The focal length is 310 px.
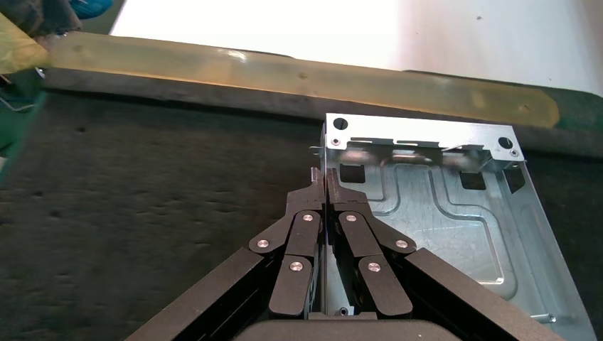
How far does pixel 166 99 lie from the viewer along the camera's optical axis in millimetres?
238

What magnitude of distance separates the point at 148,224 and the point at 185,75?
123mm

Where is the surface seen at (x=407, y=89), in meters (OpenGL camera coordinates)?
(0.084, 0.069, -0.251)

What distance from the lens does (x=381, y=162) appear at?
0.581ft

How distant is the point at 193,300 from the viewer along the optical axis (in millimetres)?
77

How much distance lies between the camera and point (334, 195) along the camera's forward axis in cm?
13.4

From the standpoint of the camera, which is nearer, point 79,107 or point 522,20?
point 79,107

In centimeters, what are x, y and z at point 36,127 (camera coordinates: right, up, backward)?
(-20.8, 3.6, -24.0)

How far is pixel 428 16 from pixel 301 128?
9.16 inches

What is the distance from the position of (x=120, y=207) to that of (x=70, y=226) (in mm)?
33

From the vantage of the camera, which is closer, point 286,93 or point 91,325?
point 91,325

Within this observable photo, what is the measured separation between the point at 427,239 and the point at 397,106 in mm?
120

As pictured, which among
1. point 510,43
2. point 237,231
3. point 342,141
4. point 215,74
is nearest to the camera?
point 342,141

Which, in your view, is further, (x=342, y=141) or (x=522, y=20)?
(x=522, y=20)

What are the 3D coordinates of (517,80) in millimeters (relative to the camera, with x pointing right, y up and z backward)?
(213, 93, -307)

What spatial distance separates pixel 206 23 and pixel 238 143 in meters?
0.195

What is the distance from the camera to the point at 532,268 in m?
0.154

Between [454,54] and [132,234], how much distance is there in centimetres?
34.0

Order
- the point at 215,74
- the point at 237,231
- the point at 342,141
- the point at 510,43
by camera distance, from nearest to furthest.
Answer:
the point at 342,141
the point at 237,231
the point at 215,74
the point at 510,43

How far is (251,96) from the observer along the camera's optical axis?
238 millimetres

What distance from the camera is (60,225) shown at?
20.6 cm

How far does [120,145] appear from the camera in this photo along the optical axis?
23.0 centimetres

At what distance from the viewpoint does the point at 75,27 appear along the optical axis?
1.037 meters
